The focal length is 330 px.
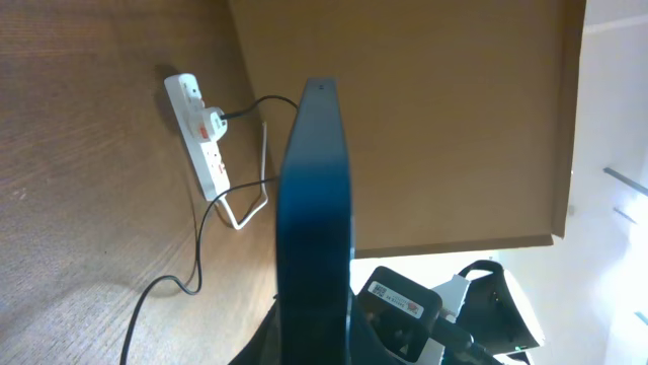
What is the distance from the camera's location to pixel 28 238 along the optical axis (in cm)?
26.6

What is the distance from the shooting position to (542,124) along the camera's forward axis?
0.81 m

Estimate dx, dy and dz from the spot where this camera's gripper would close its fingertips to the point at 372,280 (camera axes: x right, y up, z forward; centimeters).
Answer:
(2.8, -2.3, 9.7)

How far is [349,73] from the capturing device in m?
0.82

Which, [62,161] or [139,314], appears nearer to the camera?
[62,161]

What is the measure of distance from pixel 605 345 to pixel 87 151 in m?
4.00

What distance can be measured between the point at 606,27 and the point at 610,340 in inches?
101.80

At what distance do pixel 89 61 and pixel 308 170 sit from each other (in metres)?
0.41

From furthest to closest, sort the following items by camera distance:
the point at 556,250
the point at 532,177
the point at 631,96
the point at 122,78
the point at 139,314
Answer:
the point at 556,250 > the point at 631,96 > the point at 532,177 > the point at 122,78 > the point at 139,314

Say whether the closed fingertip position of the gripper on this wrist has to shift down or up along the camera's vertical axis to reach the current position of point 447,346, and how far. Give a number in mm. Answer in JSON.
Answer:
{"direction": "down", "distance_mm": 60}

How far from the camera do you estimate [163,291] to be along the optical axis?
414 mm

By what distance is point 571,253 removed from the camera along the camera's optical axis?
8.515ft

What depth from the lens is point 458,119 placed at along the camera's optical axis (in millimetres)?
831

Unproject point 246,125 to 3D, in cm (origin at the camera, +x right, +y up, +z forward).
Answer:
(-19.0, 14.0, 79.4)

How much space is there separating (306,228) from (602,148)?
2996mm

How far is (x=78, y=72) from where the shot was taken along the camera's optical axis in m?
0.34

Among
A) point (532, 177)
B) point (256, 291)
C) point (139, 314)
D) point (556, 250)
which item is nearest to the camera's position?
point (139, 314)

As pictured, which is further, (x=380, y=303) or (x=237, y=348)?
(x=237, y=348)

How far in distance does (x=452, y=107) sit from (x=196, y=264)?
0.68 m

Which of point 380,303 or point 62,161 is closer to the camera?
point 380,303

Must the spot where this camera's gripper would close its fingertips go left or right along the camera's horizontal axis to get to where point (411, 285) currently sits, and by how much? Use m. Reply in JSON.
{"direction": "right", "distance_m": 0.051}

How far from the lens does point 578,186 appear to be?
241.2 cm

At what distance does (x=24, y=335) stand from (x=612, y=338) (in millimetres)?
3970

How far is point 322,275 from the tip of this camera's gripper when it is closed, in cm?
4.2

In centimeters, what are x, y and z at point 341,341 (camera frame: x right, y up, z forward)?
(0.3, -2.9, 6.1)

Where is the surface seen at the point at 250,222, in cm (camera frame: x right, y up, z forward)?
(-16.4, -8.7, 72.5)

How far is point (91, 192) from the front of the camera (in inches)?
13.06
